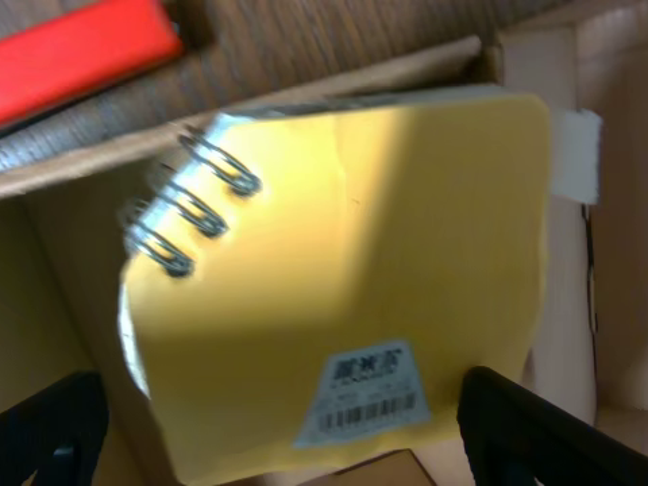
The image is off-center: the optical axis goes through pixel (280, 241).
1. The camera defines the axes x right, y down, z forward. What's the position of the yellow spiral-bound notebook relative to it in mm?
(9, 6, 78)
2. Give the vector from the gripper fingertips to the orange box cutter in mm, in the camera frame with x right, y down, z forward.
(-68, -87, 34)
